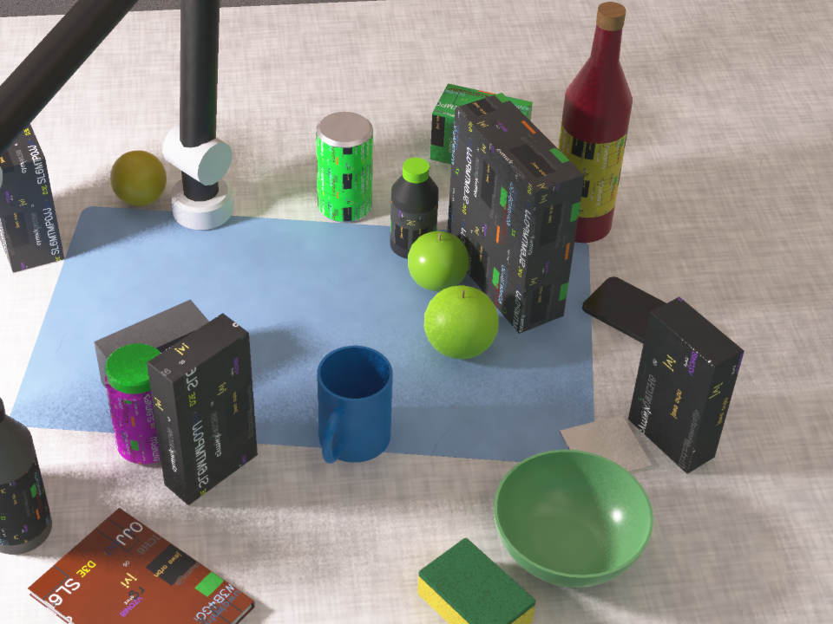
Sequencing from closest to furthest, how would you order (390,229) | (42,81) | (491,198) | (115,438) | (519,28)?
(42,81)
(115,438)
(491,198)
(390,229)
(519,28)

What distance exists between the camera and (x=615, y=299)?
164.8cm

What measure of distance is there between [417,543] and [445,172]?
57.2 centimetres

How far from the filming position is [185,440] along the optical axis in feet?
4.484

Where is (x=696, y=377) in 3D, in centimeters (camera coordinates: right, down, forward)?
(27.0, 6.3, 139.8)

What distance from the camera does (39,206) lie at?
1611 mm

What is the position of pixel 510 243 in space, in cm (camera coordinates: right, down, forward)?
(10.1, -7.3, 155.8)

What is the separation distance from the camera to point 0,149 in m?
1.285

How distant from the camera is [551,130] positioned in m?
1.881

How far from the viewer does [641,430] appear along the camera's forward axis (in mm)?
1517

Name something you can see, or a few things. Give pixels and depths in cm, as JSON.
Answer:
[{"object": "box", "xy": [514, 210], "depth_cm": 152.4}, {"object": "mug", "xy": [354, 419], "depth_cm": 142.9}]

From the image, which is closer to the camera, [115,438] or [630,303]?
[115,438]

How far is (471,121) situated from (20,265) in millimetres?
544

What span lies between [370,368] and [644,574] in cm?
34.0

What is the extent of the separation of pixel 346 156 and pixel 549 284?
28.2cm

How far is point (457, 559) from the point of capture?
135.3 centimetres

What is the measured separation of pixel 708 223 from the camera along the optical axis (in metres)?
1.760

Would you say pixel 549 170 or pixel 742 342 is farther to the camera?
pixel 742 342
